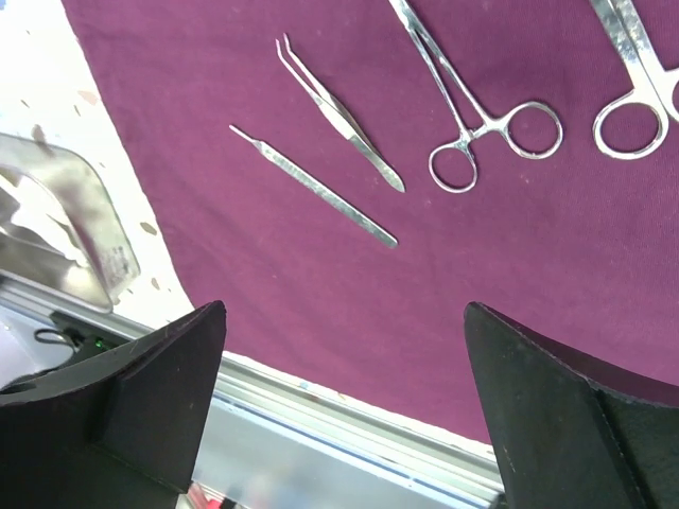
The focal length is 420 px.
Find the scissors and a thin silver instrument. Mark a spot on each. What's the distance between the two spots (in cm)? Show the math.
Scissors: pixel (491, 124), depth ≈ 19.4 cm
Thin silver instrument: pixel (267, 151), depth ≈ 25.6 cm
Offset in the image plane ≈ 11.6 cm
Depth offset = 25.6 − 19.4 = 6.2 cm
Straight-line distance = √(offset in the image plane² + depth offset²) = √(11.6² + 6.2²) = 13.2 cm
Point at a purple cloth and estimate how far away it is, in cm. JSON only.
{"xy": [564, 239], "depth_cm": 21.7}
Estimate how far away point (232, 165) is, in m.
0.275
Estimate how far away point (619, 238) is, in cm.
20.6
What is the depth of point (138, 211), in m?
0.354
